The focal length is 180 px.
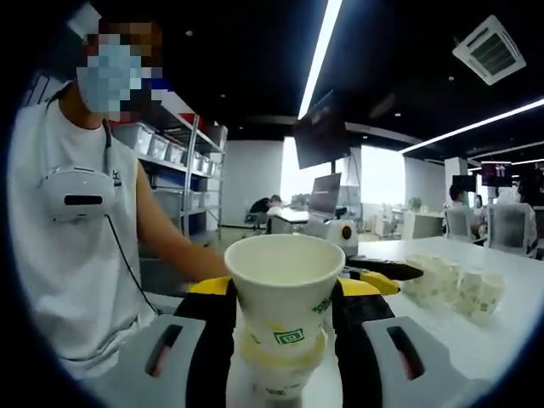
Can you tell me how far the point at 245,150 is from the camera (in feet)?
16.481

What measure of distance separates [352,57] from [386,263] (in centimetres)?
270.6

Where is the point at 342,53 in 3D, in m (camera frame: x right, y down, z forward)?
(0.818, -1.953, 1.760)

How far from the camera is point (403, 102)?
252.8 centimetres

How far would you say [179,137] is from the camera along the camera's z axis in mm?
2444

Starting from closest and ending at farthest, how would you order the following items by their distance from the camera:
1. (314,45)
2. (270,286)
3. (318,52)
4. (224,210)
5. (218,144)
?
(270,286), (318,52), (314,45), (218,144), (224,210)

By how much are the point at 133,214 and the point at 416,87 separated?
3564mm

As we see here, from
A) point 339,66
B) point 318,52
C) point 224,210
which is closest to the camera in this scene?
point 318,52

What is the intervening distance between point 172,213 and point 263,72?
249.8 centimetres

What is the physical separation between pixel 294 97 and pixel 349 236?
3.461 meters

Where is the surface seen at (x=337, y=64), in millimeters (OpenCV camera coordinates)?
(824, -1955, 2026)

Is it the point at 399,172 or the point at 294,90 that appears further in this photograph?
the point at 399,172

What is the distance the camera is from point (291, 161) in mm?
4979

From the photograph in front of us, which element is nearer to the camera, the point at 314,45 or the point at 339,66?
the point at 314,45

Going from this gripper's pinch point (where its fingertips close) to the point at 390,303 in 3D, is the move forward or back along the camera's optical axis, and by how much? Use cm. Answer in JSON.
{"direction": "forward", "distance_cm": 14.8}

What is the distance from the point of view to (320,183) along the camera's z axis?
1.158 m

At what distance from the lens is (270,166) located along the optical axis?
196.57 inches

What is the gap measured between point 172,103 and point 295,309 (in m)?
3.379

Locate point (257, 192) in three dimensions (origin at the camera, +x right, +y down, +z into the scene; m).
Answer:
(-0.648, -0.127, 4.903)

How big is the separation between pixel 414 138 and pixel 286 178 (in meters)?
3.938

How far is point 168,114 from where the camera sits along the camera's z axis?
154.4 centimetres

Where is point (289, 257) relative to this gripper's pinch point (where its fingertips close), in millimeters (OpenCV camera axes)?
(-6, -11, -1)

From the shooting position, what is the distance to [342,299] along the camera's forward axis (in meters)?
0.078

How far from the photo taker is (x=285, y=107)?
11.581 feet

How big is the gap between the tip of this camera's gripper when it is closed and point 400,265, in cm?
17.4

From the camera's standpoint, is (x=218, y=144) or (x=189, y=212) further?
(x=218, y=144)

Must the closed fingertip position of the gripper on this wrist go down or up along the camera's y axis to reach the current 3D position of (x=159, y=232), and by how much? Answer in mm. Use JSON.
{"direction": "down", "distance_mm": 30}
